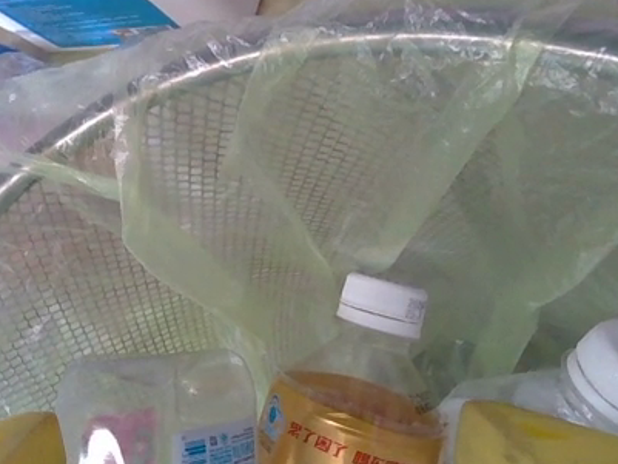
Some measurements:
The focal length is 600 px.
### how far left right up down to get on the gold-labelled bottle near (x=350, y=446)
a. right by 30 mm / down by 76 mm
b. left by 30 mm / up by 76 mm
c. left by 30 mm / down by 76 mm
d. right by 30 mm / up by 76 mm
a

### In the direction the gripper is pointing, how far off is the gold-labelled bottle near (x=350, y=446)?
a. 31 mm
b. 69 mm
b

